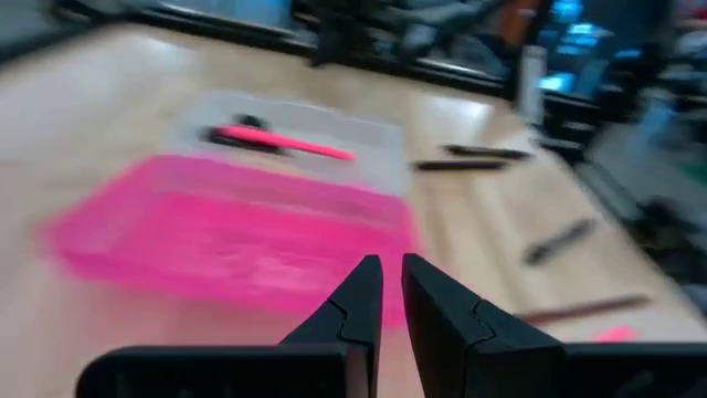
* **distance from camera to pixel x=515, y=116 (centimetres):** 63
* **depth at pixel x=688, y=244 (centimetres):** 35
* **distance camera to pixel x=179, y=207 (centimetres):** 28
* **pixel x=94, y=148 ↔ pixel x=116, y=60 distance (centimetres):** 23
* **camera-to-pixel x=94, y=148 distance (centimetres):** 32
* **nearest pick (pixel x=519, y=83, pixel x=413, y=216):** pixel x=413, y=216
